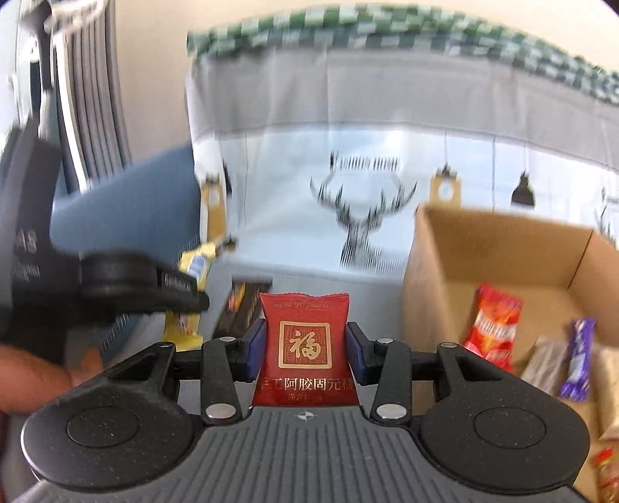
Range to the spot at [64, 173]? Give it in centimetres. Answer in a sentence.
The spot at [64, 173] sits 54.6 cm from the camera.

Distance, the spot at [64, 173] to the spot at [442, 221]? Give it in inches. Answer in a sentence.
The estimated distance from the spot at [442, 221] to the spot at [64, 173] is 33.9 in.

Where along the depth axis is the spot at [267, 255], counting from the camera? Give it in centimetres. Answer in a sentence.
From where the picture was taken, the spot at [267, 255] is about 47.4 cm away.

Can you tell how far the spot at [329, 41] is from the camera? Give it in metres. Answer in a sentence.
The camera sees the spot at [329, 41] at a depth of 0.420 m.

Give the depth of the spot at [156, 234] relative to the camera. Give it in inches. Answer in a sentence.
The camera is separated from the spot at [156, 234] by 14.2 in.

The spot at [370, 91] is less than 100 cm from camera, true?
Yes.

